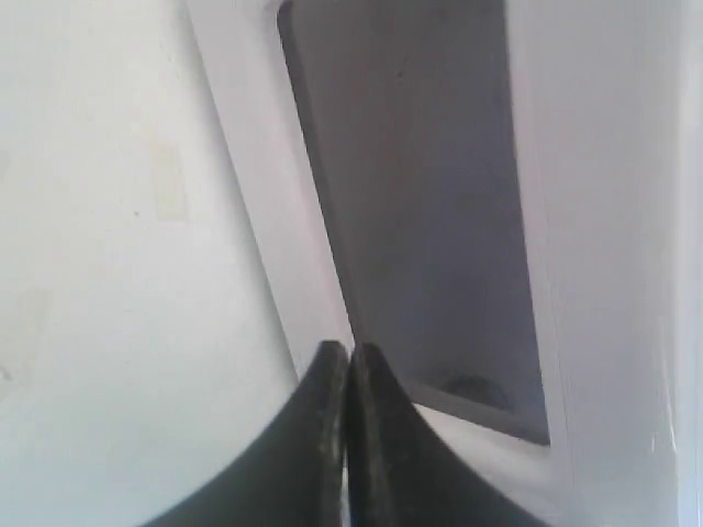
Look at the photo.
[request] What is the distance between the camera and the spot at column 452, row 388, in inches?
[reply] Roughly 11.3 in from the viewpoint.
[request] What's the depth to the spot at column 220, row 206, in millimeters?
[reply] Roughly 342 mm from the viewpoint.
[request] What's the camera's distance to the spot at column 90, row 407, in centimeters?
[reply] It's 29.4 cm away.
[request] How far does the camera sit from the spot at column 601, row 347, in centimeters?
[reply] I'd estimate 20.6 cm.
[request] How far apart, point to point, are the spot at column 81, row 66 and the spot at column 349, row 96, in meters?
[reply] Best guess: 0.137 m.
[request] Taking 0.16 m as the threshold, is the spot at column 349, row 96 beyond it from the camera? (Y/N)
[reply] Y
